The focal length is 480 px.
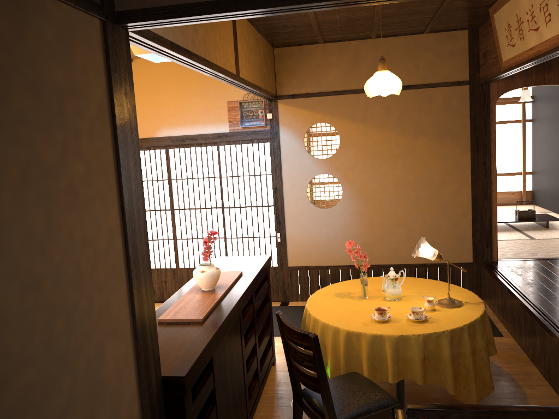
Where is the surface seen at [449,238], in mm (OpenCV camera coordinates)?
(1951, 490, 5553)

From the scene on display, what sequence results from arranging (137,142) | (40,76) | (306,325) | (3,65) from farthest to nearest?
(306,325)
(137,142)
(40,76)
(3,65)

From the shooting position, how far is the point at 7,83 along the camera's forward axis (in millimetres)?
1279

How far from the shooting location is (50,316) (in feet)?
4.62

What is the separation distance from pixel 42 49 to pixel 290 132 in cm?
435

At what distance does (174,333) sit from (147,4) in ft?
5.44

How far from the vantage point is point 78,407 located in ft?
5.01

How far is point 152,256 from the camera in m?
8.39

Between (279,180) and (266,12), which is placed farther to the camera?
(279,180)

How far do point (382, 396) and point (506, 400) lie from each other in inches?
51.4

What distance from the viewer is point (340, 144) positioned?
18.4 ft

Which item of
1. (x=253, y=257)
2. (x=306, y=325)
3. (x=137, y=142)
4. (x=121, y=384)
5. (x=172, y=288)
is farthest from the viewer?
(x=172, y=288)

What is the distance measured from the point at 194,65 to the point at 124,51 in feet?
3.33

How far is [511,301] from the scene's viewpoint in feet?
14.8

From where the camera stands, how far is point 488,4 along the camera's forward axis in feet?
14.0

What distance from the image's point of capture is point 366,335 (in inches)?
123

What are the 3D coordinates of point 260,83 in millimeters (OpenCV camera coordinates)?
(-189, -1093, 4707)

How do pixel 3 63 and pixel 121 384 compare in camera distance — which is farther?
pixel 121 384

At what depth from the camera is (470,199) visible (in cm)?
547

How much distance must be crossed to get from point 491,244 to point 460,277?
1.69 feet

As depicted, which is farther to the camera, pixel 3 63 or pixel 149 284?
pixel 149 284

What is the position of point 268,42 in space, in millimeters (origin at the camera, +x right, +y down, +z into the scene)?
(-122, -1662, 5265)

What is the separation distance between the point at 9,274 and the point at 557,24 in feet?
11.2
